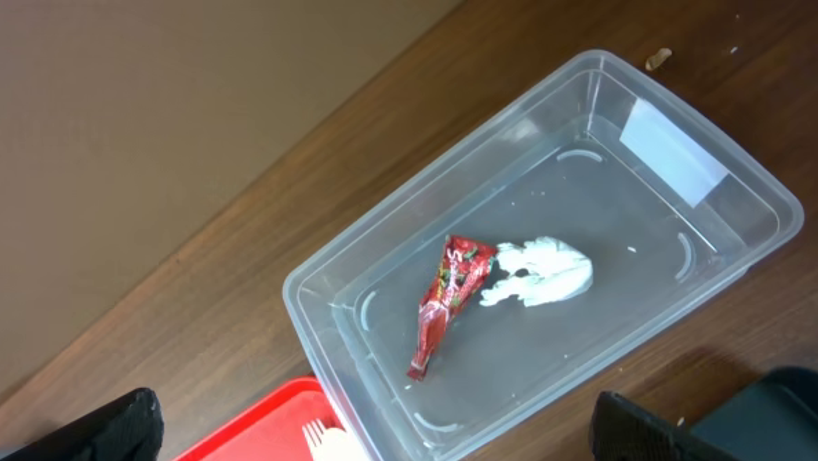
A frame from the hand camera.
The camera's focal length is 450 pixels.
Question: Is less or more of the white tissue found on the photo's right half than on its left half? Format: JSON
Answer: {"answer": "more"}

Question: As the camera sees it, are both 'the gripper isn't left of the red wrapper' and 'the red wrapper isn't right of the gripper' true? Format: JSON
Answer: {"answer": "no"}

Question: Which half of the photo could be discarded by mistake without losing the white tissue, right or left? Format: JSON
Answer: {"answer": "left"}

